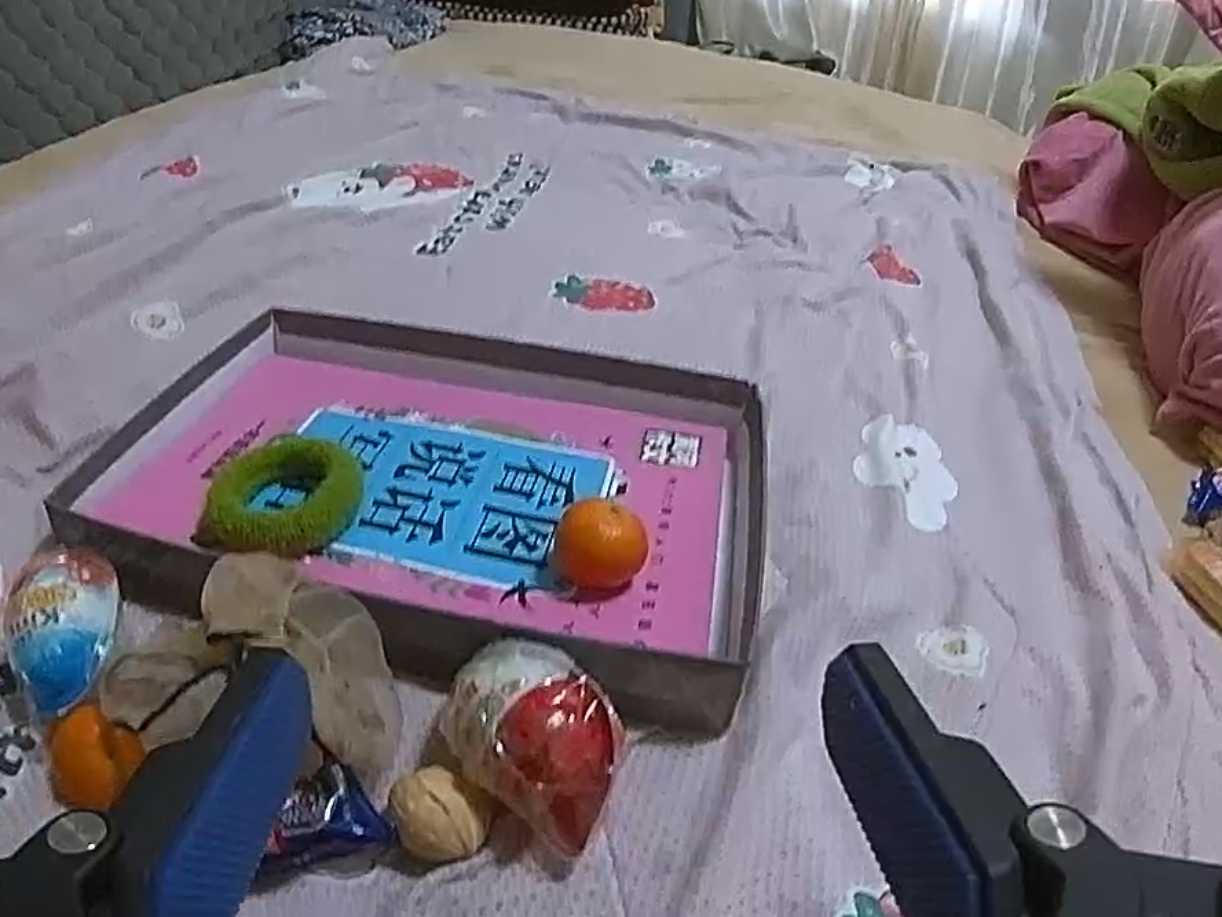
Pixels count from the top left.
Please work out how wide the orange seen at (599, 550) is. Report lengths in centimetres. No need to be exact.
4
